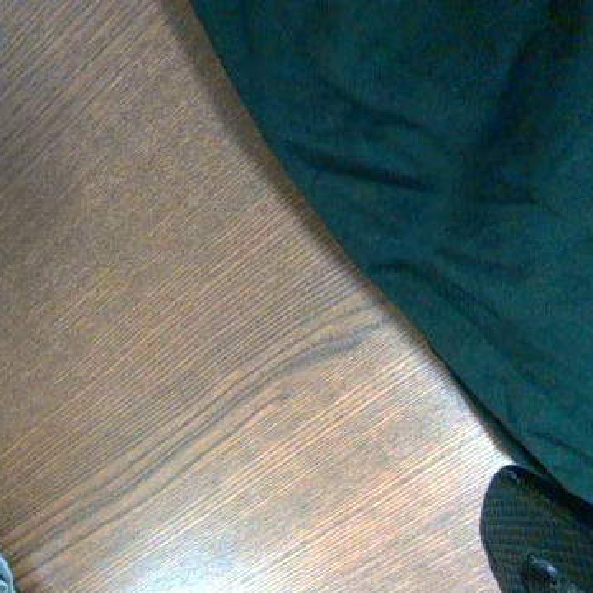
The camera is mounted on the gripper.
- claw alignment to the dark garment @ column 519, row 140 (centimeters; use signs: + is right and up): [12.6, 3.5]
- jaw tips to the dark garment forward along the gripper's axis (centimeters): 17.2
